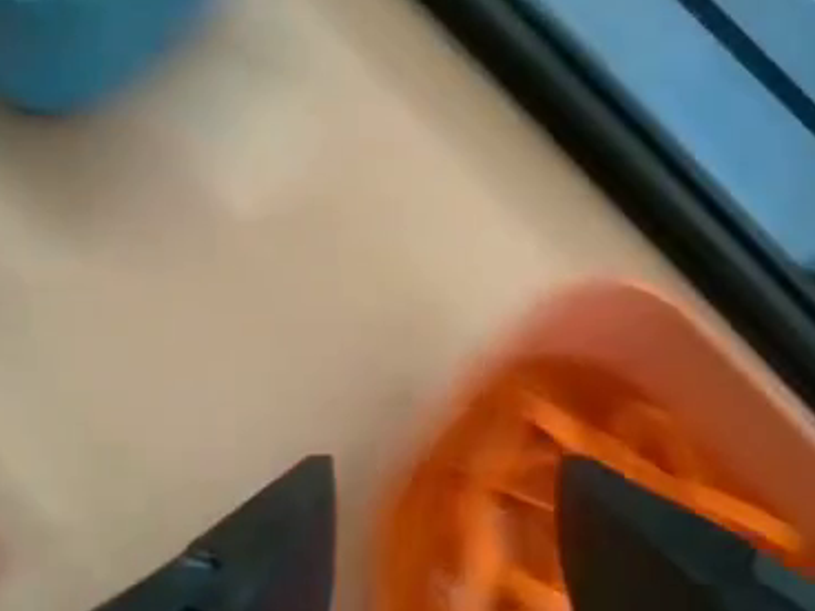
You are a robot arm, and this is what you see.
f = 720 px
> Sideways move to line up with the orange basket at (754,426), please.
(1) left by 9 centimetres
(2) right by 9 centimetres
(2)
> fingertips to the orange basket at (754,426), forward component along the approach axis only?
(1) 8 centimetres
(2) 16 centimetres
(1)
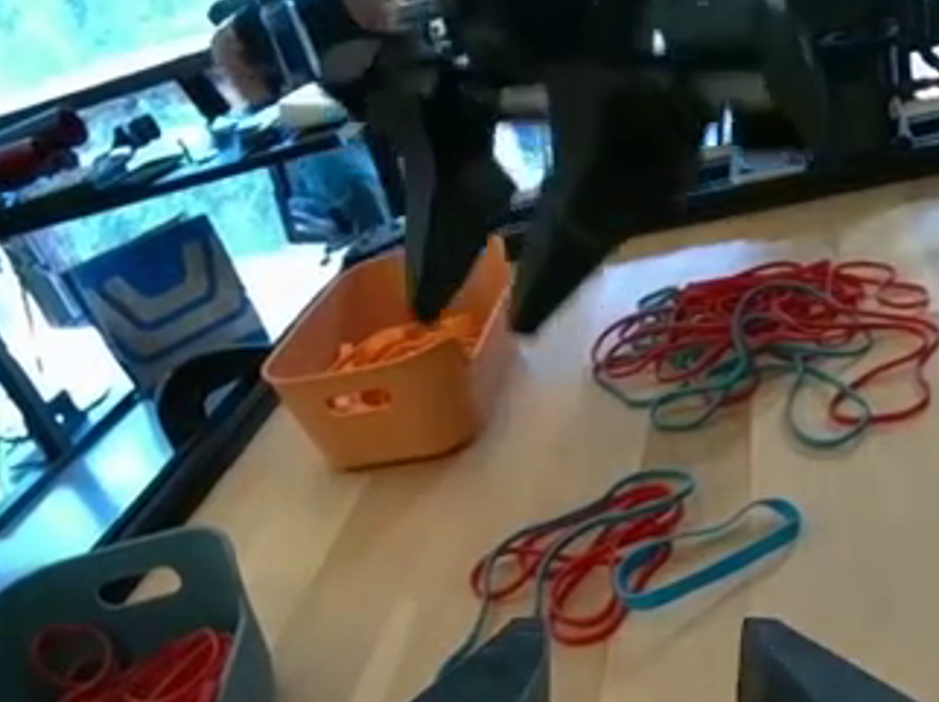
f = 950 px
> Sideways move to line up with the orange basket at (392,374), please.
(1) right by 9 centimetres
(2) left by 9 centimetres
(2)
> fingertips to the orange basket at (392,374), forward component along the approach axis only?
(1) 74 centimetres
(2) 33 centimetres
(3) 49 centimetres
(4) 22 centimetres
(2)
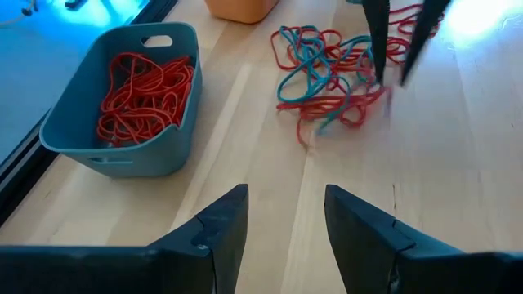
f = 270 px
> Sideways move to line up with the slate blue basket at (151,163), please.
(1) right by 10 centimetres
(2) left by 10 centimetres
(2)
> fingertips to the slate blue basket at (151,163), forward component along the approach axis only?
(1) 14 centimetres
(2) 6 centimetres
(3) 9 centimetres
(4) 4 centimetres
(3)
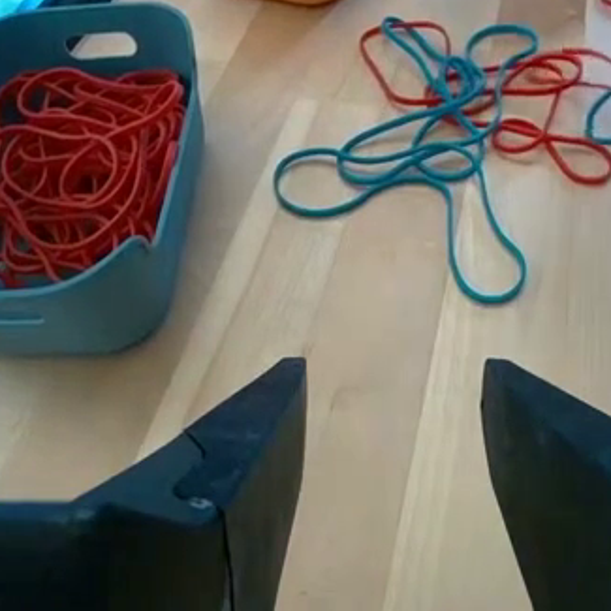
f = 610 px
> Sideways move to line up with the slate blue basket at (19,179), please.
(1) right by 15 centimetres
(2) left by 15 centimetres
(2)
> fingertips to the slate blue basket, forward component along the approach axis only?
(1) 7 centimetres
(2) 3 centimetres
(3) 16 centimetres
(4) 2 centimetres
(3)
